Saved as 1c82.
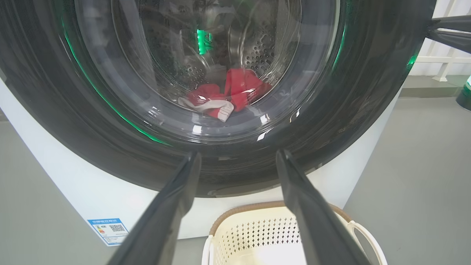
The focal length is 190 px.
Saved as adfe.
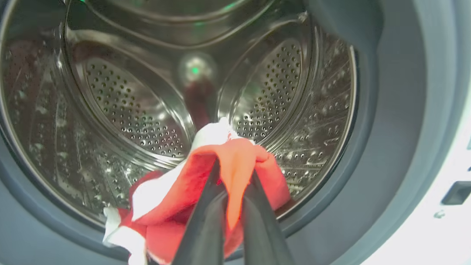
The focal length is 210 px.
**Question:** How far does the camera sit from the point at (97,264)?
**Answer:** about 0.195 m

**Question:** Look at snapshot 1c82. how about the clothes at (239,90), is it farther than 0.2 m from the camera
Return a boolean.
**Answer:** true

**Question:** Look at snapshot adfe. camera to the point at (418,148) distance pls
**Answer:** about 0.116 m

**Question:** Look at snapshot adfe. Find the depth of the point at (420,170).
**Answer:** about 0.121 m

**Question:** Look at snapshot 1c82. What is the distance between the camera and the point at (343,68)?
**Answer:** about 0.222 m

